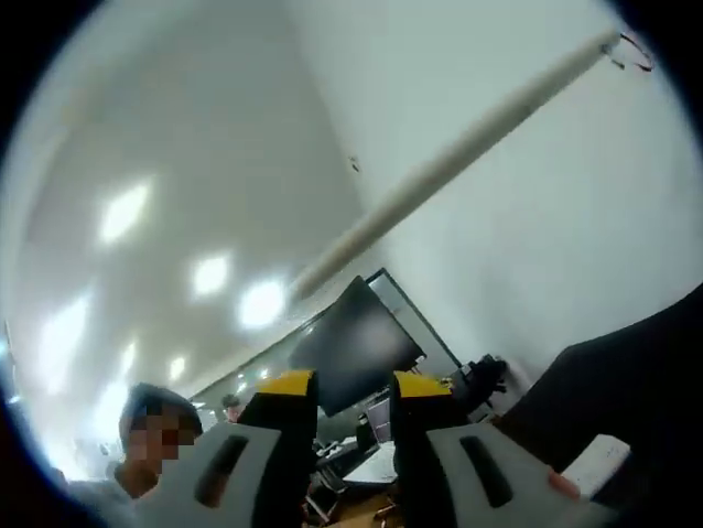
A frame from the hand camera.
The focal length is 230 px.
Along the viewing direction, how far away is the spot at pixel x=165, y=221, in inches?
The spot at pixel x=165, y=221 sits about 46.6 inches away.
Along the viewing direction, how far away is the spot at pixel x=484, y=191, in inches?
The spot at pixel x=484, y=191 sits about 28.3 inches away.
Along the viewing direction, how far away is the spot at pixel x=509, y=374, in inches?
The spot at pixel x=509, y=374 sits about 49.9 inches away.
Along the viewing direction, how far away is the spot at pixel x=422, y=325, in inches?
The spot at pixel x=422, y=325 sits about 103.3 inches away.
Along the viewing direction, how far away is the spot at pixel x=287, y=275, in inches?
The spot at pixel x=287, y=275 sits about 84.1 inches away.
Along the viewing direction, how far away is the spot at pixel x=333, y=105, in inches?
The spot at pixel x=333, y=105 sits about 49.6 inches away.
